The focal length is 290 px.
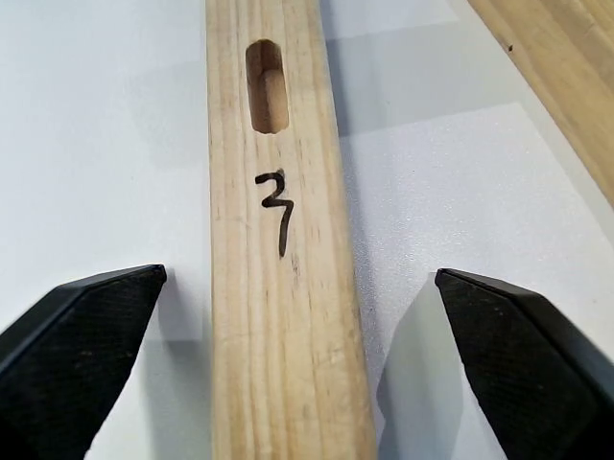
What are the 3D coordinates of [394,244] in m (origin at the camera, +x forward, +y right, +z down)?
(0.108, 0.033, -0.002)

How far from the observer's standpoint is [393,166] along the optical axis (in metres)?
0.116

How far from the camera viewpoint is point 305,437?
67 millimetres

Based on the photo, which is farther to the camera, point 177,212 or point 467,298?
point 177,212

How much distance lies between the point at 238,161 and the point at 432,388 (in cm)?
9.4

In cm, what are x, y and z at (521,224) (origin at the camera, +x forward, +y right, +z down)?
(11.0, 8.1, -1.0)

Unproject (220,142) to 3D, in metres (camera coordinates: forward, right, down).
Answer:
(0.085, -0.025, -0.032)

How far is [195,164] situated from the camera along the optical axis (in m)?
0.118

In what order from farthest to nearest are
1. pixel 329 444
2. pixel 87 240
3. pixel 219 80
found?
pixel 87 240
pixel 219 80
pixel 329 444

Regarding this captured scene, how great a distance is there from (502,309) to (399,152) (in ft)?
0.240

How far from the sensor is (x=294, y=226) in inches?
3.13

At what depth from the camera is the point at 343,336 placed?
2.76 inches

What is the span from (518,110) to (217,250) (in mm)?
134

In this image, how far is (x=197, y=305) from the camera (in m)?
0.103

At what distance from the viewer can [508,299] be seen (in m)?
0.064

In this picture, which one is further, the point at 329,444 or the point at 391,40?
the point at 391,40

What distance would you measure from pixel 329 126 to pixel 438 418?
3.83 inches

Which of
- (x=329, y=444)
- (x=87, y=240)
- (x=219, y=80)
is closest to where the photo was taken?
(x=329, y=444)

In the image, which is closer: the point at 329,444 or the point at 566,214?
the point at 329,444

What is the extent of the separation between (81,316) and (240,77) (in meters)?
0.080

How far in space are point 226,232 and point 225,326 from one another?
0.081 ft

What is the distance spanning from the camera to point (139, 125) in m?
0.122

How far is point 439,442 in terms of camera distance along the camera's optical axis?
0.092m
